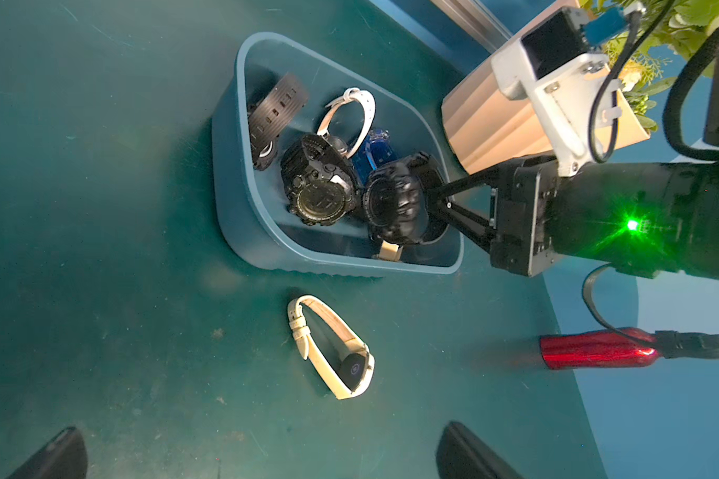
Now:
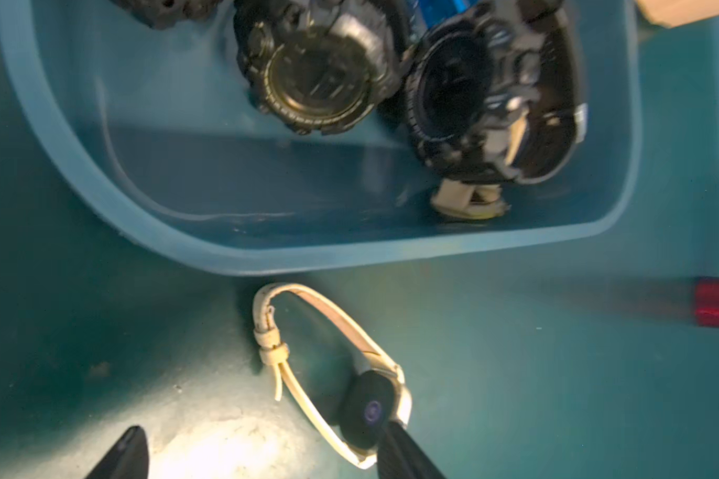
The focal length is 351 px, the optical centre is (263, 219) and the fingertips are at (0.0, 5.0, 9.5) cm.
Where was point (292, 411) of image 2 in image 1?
[307, 373]
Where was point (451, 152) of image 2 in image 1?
[387, 232]
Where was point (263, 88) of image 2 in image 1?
[296, 201]
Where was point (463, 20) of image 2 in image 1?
[383, 173]
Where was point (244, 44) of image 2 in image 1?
[291, 183]
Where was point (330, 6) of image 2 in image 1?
[329, 171]
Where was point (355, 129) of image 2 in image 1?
[335, 224]
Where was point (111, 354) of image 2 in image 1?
[223, 324]
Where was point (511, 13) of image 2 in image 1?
[405, 171]
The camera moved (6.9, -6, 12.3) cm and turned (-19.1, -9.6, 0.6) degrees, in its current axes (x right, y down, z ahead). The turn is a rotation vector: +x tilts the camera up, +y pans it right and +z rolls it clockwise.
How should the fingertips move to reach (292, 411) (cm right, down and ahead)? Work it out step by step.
In image 1: (307, 373)
Lens distortion: small
Corrected for the turn = (307, 373) rotated by (19.1, 9.6, -0.6) degrees = (364, 249)
Parallax in y = 249 - 411 = -162 px
Pixels from centre = 249 - 219 = 30 px
Depth = (focal length * move down - pixels from centre * move ahead) / parallax = (351 * (-6) - 30 * 12.3) / (-162) = (-2106 - 369) / (-162) = -2475 / (-162) = 15.3 cm
Right of the camera: about 1.3 cm
Down from the camera: about 7.8 cm
From the fingertips = (right, down, depth) - fingertips = (1.3, 7.8, 15.3) - (0.0, 5.0, 9.5) = (1.3, 2.8, 5.8) cm
If I closed now, would that point be between the fingertips? no
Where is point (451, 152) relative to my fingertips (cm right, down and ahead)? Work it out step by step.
In image 1: (387, 232)
Lens distortion: small, but non-square pixels can throw off triangulation
Depth: about 14.2 cm
Right of the camera: about 7.6 cm
Down from the camera: about -2.5 cm
From the fingertips = (right, down, depth) - fingertips = (7.6, -2.5, 14.2) - (0.0, 5.0, 9.5) = (7.6, -7.5, 4.7) cm
If I closed now, would that point be between the fingertips? no
